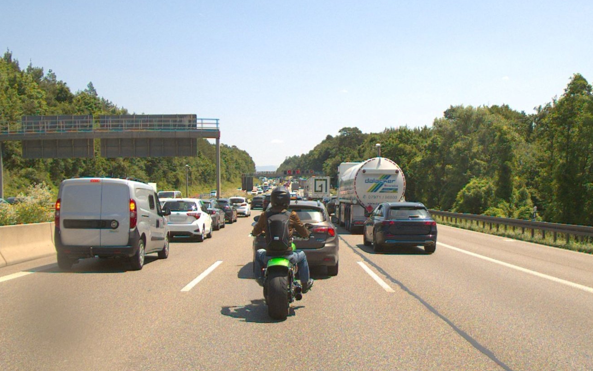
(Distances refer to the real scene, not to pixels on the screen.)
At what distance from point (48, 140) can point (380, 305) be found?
2606 inches

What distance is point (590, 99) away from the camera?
146ft

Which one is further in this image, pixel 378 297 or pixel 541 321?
pixel 378 297

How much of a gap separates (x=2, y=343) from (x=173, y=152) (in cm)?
6621

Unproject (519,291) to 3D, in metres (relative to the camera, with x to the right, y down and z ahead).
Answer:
(3.84, 1.74, 12.38)

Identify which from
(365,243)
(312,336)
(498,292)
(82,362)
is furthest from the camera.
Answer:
(365,243)

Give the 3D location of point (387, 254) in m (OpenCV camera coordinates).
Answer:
(2.59, 1.87, 20.59)

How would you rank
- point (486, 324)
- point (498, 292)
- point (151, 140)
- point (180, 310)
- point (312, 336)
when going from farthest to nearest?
point (151, 140) → point (498, 292) → point (180, 310) → point (486, 324) → point (312, 336)

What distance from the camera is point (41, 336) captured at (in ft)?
27.0

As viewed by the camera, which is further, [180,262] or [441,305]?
[180,262]

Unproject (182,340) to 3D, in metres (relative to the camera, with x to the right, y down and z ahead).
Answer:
(-1.24, 1.60, 7.91)

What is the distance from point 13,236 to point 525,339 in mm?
12587

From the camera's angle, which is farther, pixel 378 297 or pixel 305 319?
pixel 378 297

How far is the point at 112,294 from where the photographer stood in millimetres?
11720

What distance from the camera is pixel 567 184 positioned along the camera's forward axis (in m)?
52.3

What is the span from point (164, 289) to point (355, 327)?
4581 millimetres

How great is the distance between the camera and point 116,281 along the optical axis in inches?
532

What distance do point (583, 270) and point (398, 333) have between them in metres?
9.75

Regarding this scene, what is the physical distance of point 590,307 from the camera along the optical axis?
419 inches

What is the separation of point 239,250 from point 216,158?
5041 centimetres

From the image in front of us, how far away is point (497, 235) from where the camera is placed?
31.7 metres

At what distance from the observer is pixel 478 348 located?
753 cm

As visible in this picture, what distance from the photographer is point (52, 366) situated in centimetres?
661
